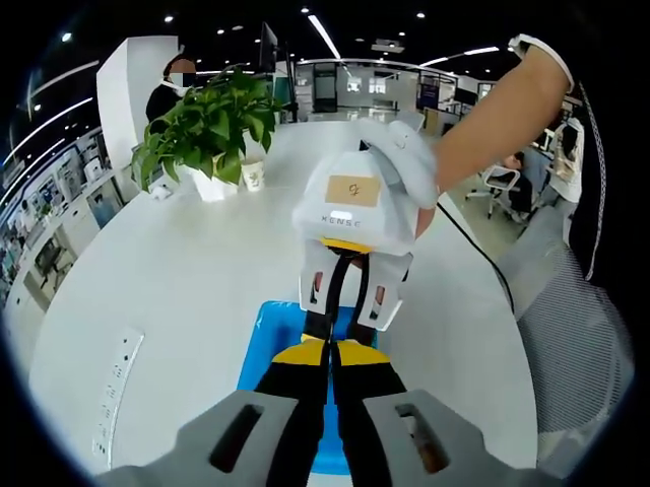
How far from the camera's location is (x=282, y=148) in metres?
0.852

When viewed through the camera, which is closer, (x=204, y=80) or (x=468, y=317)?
(x=468, y=317)

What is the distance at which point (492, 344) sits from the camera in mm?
204

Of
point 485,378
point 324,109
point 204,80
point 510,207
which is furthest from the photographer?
point 324,109

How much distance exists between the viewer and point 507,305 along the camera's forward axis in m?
0.244

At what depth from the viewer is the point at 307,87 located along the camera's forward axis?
482.9 centimetres

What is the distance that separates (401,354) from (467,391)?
0.101 metres

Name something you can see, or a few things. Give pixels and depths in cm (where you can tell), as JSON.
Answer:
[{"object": "power strip", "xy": [118, 392]}, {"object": "container", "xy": [266, 335], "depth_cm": 21.3}]

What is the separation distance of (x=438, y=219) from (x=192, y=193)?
70.0 centimetres

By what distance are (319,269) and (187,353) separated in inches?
8.68

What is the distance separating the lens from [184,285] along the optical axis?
11.72 inches

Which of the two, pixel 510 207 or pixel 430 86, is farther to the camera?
pixel 430 86

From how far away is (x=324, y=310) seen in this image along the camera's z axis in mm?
169

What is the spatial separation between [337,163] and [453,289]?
0.277m

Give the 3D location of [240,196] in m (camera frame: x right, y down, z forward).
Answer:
(-0.233, -0.128, 0.521)

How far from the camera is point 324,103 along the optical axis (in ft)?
16.823

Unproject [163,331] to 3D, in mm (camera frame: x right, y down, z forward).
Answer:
(-247, 129, 229)

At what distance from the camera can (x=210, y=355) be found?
0.701 ft
